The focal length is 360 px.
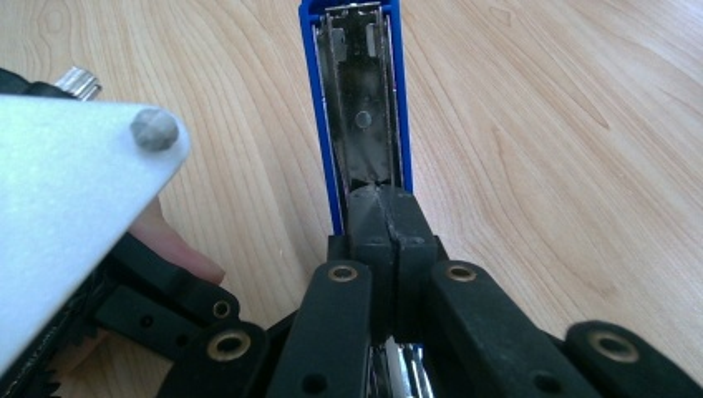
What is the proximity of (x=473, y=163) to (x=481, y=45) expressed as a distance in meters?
0.089

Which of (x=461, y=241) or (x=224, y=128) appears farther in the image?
(x=224, y=128)

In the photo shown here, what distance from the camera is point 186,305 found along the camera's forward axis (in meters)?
0.096

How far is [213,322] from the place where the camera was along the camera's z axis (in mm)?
99

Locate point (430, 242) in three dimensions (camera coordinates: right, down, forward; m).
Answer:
(0.016, 0.009, 0.075)

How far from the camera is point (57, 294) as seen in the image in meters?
0.039

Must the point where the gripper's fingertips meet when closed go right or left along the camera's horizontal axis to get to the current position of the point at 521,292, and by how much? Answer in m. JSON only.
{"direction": "right", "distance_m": 0.067}

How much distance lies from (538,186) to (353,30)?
0.451ft

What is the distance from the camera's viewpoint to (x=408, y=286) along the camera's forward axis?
77mm

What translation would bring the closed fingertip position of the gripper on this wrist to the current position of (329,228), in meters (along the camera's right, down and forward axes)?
(-0.019, 0.008, 0.064)

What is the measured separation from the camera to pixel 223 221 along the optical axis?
179 mm

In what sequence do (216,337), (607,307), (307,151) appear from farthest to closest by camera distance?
(307,151)
(607,307)
(216,337)

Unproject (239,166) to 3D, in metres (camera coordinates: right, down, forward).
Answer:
(-0.059, -0.017, 0.193)

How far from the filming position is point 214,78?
0.222m

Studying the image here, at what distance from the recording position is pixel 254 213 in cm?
18.1

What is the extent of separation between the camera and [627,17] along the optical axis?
0.236m

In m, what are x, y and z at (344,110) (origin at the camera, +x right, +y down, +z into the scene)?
(-0.002, -0.023, 0.095)

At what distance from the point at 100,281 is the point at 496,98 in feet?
0.674

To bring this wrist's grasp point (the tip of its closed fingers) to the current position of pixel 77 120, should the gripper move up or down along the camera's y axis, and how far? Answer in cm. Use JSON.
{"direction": "up", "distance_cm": 1.6}

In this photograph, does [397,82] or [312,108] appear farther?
[312,108]

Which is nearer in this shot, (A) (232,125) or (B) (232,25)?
(A) (232,125)

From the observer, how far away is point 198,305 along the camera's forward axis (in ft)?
0.319

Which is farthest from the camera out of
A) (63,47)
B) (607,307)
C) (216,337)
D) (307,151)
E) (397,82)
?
(63,47)

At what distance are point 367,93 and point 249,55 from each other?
16.5 cm

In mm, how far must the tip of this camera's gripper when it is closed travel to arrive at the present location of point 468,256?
75

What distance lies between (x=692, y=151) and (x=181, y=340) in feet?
0.829

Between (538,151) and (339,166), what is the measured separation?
13.9cm
